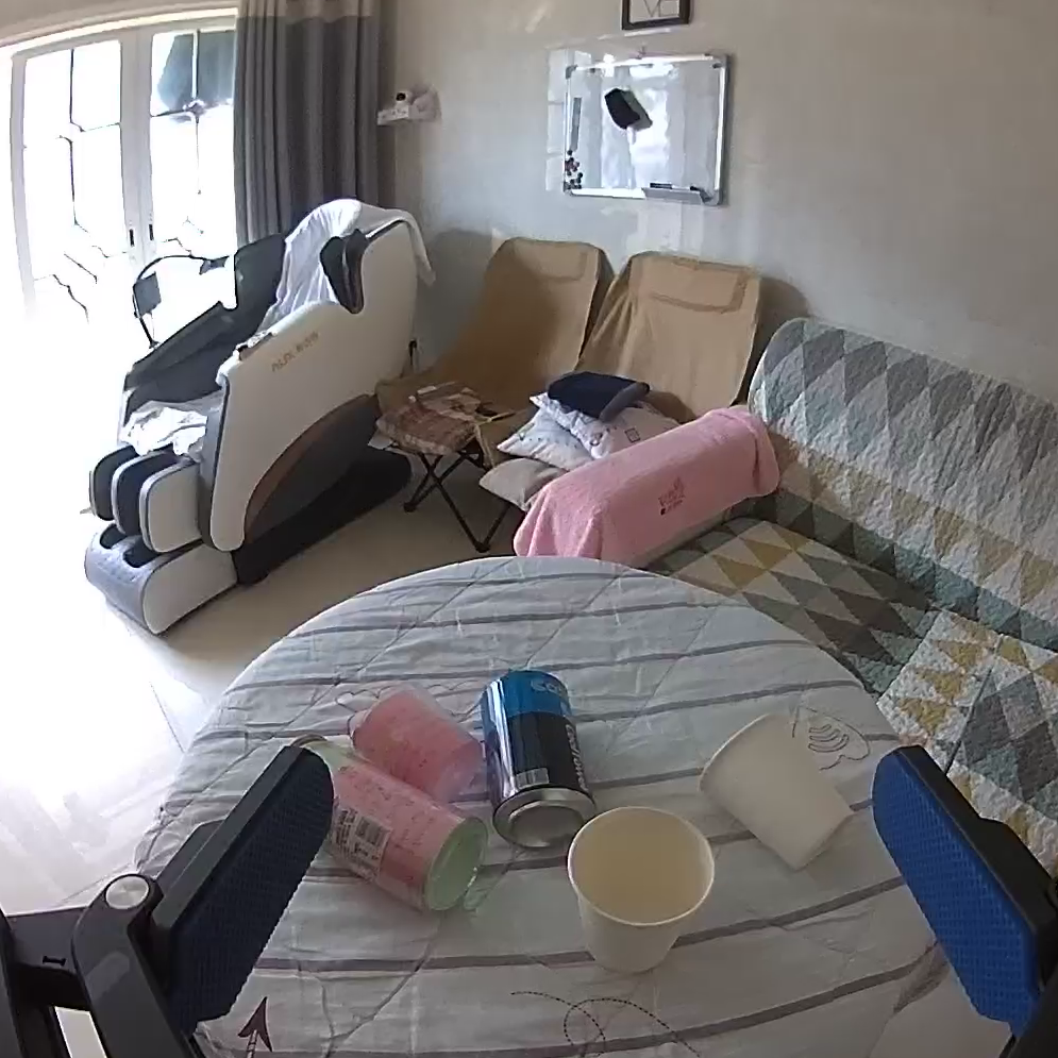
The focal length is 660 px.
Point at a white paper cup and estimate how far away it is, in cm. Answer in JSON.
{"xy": [639, 884], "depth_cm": 31.7}
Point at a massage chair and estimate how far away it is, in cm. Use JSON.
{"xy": [272, 438], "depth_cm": 166.4}
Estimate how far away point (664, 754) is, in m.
0.472
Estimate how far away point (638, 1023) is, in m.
0.298
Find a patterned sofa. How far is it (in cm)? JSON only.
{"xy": [1038, 544], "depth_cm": 109.7}
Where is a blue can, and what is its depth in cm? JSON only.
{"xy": [535, 757], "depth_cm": 39.4}
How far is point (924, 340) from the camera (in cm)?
133.2
